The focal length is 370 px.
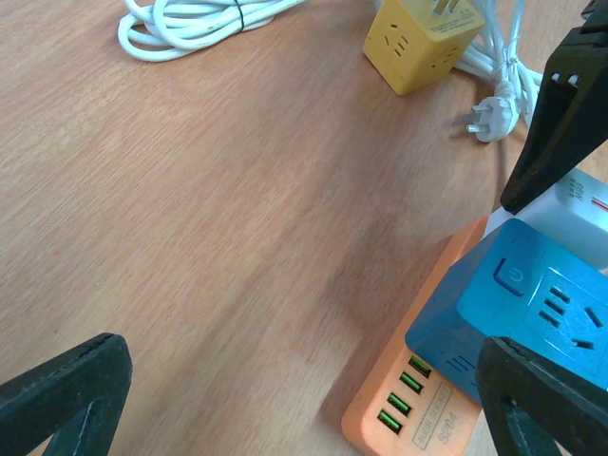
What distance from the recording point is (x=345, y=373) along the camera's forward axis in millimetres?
210

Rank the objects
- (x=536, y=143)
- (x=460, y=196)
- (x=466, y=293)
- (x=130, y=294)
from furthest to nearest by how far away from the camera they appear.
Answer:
(x=460, y=196) > (x=130, y=294) > (x=536, y=143) > (x=466, y=293)

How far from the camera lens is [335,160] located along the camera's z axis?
0.273m

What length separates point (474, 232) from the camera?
222 mm

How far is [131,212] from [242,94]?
124 mm

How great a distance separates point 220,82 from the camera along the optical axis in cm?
28.7

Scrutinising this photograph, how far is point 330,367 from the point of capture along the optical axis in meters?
0.210

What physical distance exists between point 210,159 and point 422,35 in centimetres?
17.5

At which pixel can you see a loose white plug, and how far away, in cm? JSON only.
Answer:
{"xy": [494, 118], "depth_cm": 28.4}

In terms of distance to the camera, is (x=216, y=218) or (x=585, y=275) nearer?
(x=585, y=275)

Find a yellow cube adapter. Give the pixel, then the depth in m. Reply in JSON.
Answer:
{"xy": [423, 39], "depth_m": 0.266}

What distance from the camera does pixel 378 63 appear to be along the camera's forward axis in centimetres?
31.4

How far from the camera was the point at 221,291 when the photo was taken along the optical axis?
21.9 centimetres

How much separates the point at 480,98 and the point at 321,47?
0.485 feet

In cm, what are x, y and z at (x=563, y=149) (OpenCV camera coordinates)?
(11.1, -3.2, 15.5)

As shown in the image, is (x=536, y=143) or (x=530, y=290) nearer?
(x=530, y=290)

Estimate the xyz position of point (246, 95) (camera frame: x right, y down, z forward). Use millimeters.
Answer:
(-42, -100, 286)

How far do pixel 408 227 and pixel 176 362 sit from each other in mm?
170

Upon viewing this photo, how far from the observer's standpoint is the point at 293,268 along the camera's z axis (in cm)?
23.2
